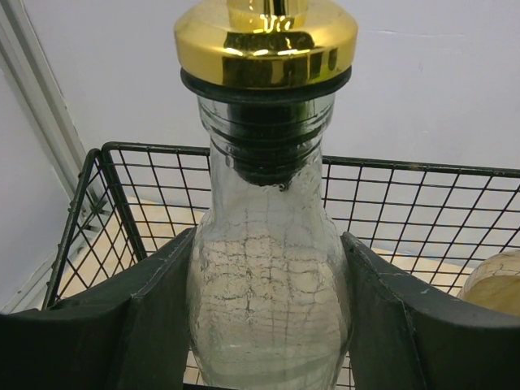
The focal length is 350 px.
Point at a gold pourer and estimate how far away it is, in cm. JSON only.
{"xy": [253, 44], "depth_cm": 6.2}
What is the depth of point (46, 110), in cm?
38.4
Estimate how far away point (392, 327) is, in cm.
8.6
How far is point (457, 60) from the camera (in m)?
0.265
